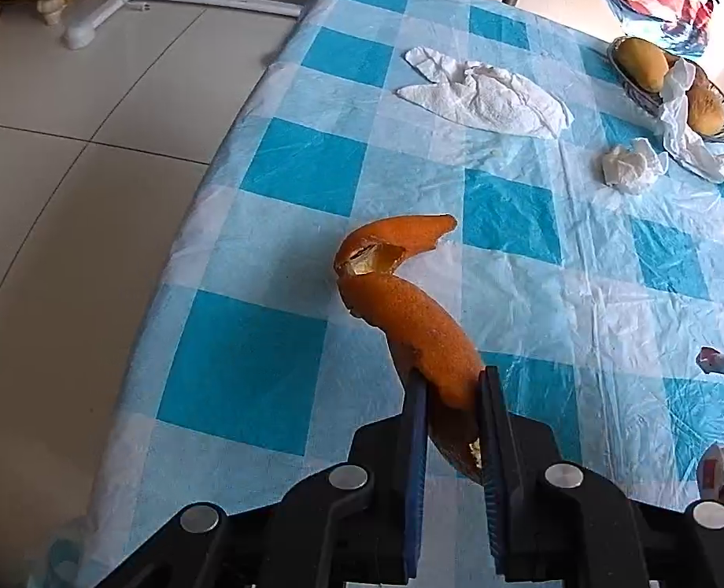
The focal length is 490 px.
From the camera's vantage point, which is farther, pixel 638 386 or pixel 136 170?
pixel 136 170

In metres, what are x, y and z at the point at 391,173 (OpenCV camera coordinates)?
(0.014, -0.062, 0.245)

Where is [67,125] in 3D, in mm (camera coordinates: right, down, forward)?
(-611, -316, 806)

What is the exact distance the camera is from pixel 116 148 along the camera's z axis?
793 mm

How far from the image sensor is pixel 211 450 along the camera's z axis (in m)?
0.158

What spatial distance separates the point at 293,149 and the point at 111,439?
0.535 feet

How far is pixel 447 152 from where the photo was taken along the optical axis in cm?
26.3

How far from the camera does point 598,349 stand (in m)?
0.207

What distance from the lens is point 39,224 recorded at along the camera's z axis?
0.686m

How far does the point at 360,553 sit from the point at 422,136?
239 mm

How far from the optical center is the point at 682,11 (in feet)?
2.541

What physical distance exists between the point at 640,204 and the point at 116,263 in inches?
27.23

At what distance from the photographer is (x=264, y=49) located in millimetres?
1012

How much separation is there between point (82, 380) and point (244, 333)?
53.2 centimetres

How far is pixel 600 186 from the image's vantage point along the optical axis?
0.894 ft

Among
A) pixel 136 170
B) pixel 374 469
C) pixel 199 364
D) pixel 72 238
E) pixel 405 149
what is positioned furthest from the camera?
pixel 136 170

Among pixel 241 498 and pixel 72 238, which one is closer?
pixel 241 498

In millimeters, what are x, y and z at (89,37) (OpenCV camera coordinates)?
(-713, -604, 946)

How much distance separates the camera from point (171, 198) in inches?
29.74

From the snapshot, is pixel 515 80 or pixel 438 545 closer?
pixel 438 545

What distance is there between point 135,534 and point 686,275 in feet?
1.004

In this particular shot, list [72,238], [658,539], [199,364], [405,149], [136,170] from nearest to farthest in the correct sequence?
[658,539] < [199,364] < [405,149] < [72,238] < [136,170]

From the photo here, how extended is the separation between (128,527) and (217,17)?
1243 mm
